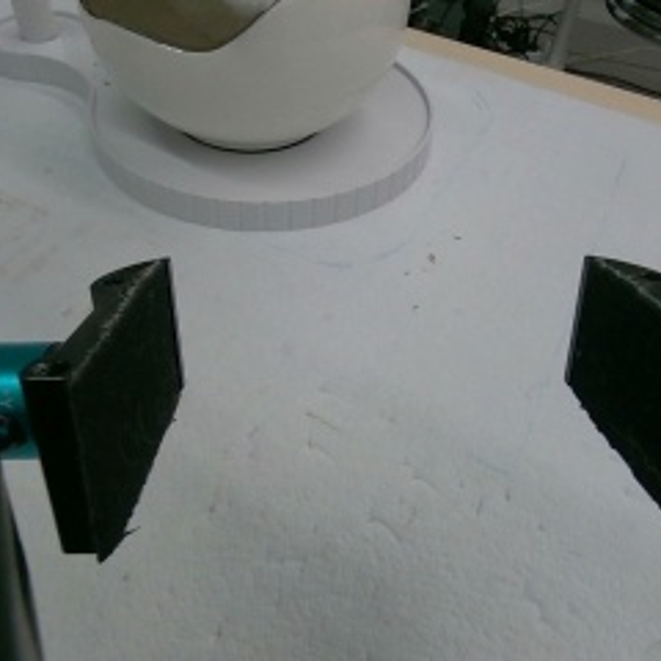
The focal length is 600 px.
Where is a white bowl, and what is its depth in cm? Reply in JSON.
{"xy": [252, 95], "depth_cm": 22.1}
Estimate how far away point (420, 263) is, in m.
0.243
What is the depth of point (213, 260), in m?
0.238
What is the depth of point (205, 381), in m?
0.200
